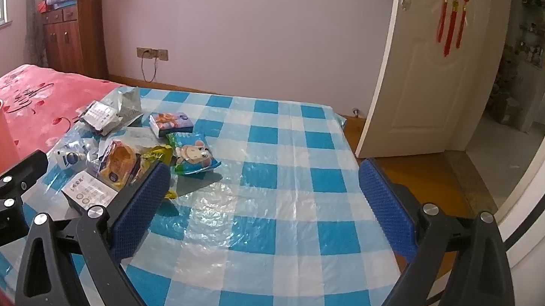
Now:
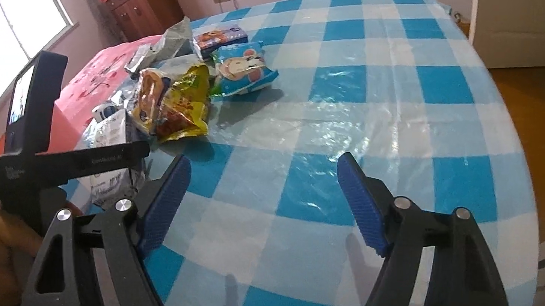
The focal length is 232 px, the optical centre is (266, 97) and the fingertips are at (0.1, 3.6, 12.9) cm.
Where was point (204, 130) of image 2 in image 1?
[174, 196]
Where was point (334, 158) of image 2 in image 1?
[259, 220]
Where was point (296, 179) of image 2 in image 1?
[237, 230]
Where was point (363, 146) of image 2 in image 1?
[275, 214]
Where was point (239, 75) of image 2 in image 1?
[196, 161]
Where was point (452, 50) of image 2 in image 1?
[337, 158]
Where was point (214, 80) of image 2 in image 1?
[176, 160]
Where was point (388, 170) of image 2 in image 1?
[290, 227]
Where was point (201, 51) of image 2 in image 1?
[159, 131]
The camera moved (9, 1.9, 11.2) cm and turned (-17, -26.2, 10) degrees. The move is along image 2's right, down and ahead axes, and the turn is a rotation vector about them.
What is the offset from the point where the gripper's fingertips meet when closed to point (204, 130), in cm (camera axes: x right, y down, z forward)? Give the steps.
In image 1: (174, 196)
Lens distortion: too large to triangulate
Depth by eye ≈ 20.8 cm
Right of the camera ≈ -5.8 cm
Down from the camera ≈ 3.1 cm
Offset = (right, down, depth) − fingertips = (-5.8, 3.1, 20.8) − (0.1, 3.6, 12.9) = (-5.9, -0.5, 7.9) cm
Between the fingers? no
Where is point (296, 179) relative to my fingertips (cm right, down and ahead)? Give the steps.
In image 1: (237, 230)
Lens distortion: large, but it mostly cancels out here
Corrected for the turn = (237, 230) rotated by (17, 26.2, -10) degrees = (361, 148)
Shift in x = 361 − 296 = 65 px
Pixels from centre = 361 − 266 = 95 px
Depth = (focal length × move right − pixels from centre × move ahead) / shift = (232 × 9 − 95 × 11.2) / 65 = (2088 − 1064) / 65 = 1024 / 65 = 15.8 cm
Right of the camera ≈ 2.1 cm
Down from the camera ≈ 5.9 cm
Offset = (right, down, depth) − fingertips = (2.1, 5.9, 15.8) − (0.1, 3.6, 12.9) = (2.0, 2.3, 2.9) cm
Between the fingers? no
